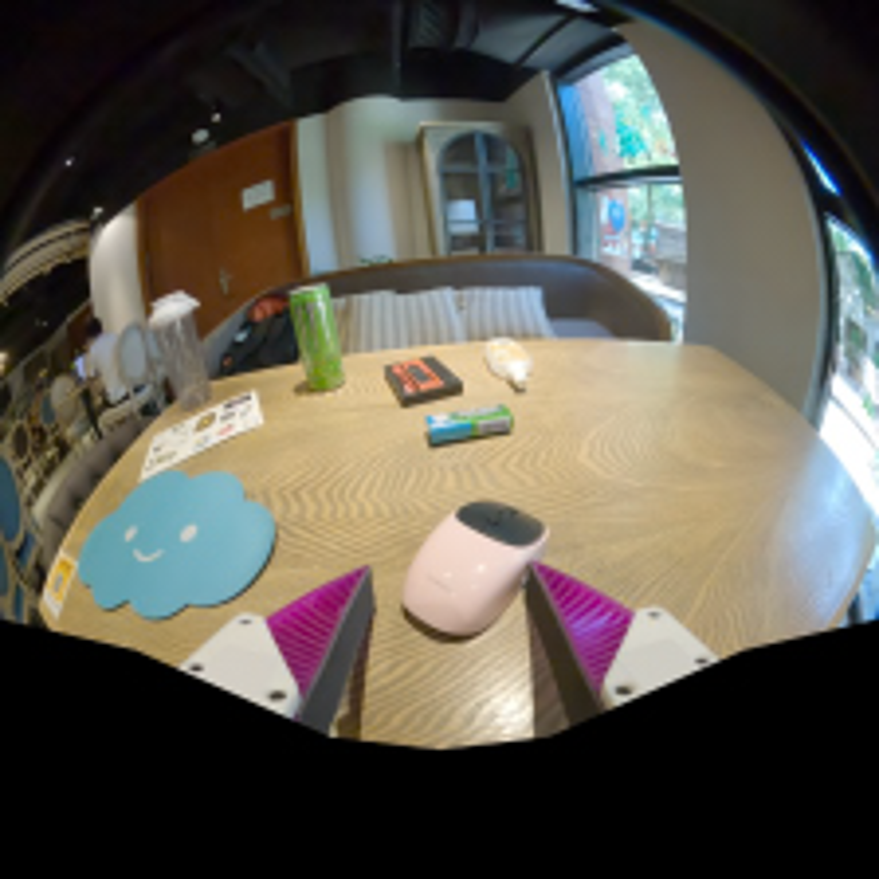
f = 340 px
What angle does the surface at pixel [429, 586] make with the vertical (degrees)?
54
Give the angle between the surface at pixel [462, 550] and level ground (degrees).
12
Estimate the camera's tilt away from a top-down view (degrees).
57
